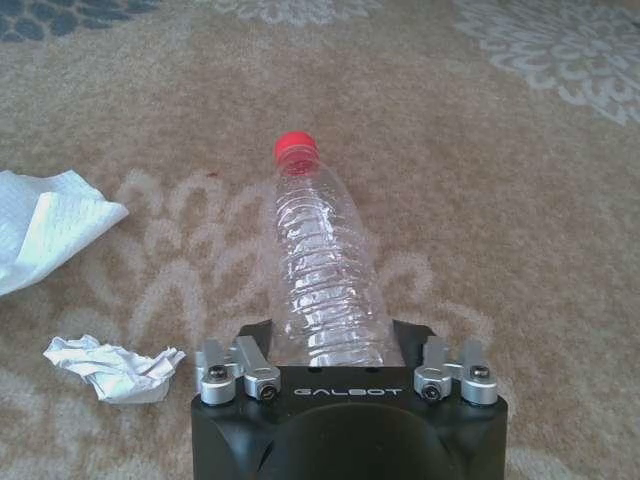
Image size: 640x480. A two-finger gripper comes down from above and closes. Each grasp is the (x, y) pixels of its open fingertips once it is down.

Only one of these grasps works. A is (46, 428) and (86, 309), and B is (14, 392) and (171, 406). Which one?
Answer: A

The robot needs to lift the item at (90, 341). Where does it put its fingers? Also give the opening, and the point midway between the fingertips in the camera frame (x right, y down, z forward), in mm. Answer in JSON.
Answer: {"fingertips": [[103, 429], [131, 335]], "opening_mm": 49, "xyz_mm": [-103, 72, 203]}

